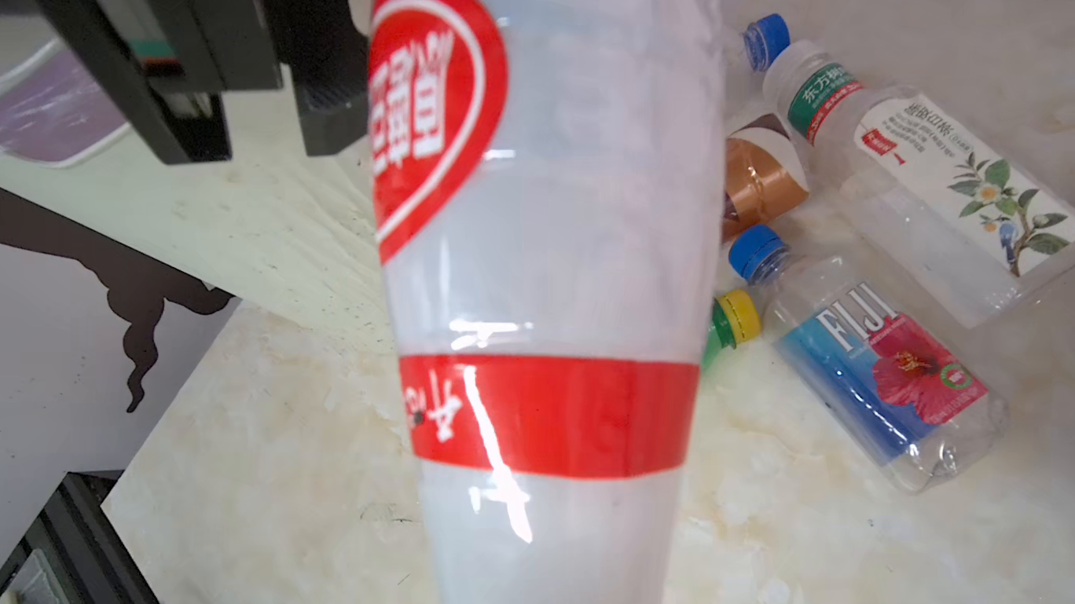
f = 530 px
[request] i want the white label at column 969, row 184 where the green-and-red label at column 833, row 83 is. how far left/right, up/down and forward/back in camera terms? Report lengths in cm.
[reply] left 4.1, up 7.7 and forward 5.5
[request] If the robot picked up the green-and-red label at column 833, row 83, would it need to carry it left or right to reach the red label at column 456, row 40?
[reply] left
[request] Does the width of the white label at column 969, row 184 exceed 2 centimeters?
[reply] yes
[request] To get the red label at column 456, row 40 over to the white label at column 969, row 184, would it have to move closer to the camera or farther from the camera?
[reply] farther
